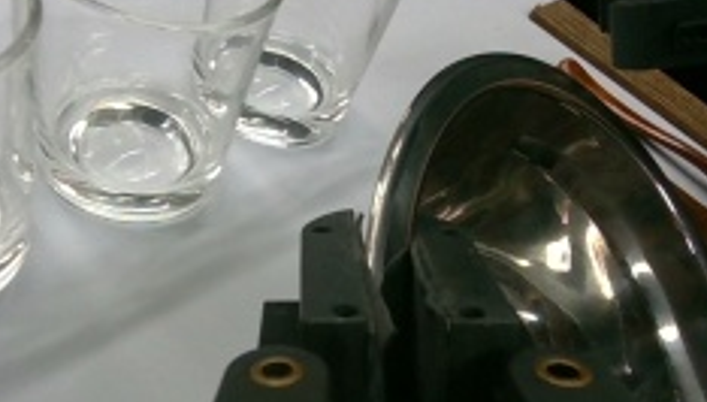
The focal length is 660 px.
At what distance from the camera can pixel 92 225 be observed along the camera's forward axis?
21.6 centimetres

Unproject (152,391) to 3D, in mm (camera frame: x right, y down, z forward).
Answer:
(-58, 55, 185)

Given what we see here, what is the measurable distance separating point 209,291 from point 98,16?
95 mm

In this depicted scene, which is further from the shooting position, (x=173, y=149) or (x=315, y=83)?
(x=315, y=83)

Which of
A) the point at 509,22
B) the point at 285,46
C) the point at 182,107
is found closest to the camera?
the point at 182,107

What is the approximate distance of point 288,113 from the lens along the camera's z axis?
26.0 centimetres

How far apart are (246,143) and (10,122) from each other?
125 millimetres

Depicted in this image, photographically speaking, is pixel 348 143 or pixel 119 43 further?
pixel 348 143

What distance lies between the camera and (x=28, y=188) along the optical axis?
17.6 cm

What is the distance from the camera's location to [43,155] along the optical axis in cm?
21.0

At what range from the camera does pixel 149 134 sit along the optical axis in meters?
0.19

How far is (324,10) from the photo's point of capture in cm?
22.1

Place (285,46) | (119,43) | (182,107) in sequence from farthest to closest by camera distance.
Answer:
(285,46) → (182,107) → (119,43)

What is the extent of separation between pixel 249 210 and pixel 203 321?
0.173 ft

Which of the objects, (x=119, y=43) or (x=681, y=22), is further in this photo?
(x=681, y=22)

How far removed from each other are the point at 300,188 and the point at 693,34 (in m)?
0.14

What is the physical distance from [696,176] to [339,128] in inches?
8.01

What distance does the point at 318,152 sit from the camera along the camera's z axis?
0.28 meters

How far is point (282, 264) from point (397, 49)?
16.8 cm

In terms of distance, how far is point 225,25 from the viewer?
0.17 metres

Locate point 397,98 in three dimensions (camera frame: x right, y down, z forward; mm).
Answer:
(21, -50, 324)

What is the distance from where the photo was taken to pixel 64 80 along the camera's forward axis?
0.18 m

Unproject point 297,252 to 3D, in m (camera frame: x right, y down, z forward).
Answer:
(-0.021, 0.019, 0.238)
